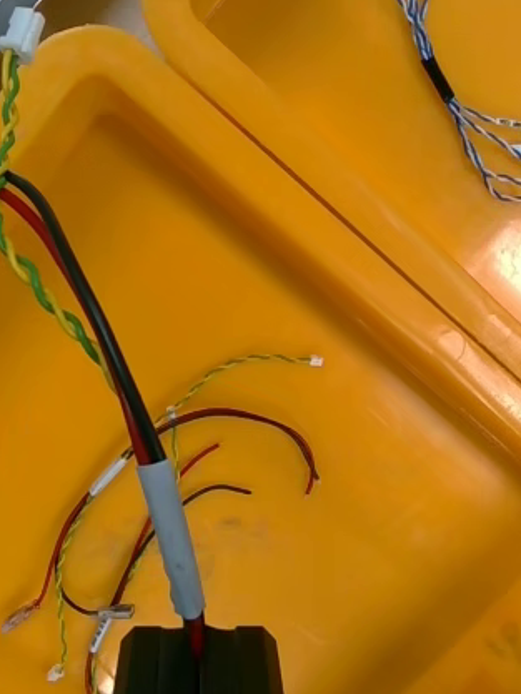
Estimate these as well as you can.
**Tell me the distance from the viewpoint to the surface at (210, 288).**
0.286 meters

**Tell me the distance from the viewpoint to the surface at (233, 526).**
0.316 meters

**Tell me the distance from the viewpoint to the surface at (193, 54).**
0.203 meters

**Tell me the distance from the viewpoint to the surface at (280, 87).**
0.271 meters

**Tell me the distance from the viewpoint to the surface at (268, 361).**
0.298 meters

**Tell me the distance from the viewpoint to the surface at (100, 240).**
0.274 meters

